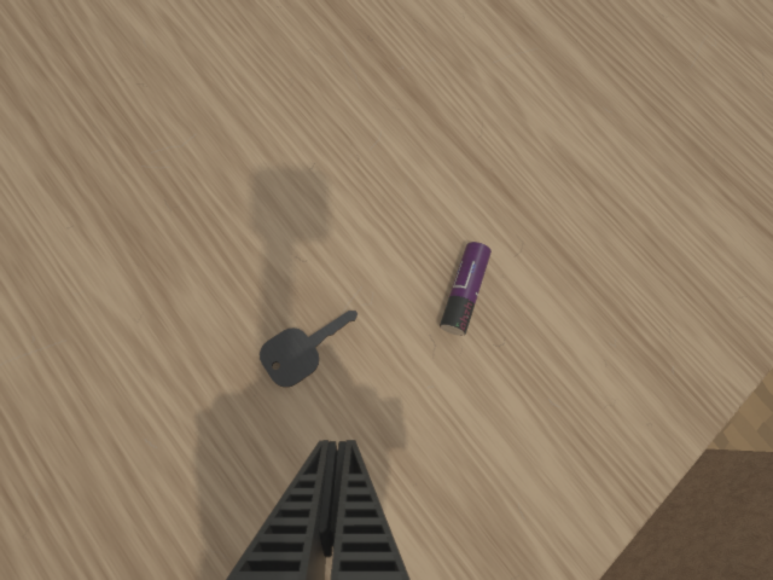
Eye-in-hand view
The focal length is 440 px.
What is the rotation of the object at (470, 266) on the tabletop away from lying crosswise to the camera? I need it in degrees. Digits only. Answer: 70
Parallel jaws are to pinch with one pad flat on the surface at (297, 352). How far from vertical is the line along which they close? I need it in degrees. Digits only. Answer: 0
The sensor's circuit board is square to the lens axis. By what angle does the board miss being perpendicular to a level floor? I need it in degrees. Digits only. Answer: 71
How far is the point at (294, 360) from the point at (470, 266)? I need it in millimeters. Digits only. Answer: 103
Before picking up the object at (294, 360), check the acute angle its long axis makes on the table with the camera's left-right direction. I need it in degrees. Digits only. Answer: 36
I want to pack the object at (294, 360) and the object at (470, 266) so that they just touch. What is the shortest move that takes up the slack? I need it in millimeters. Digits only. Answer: 43
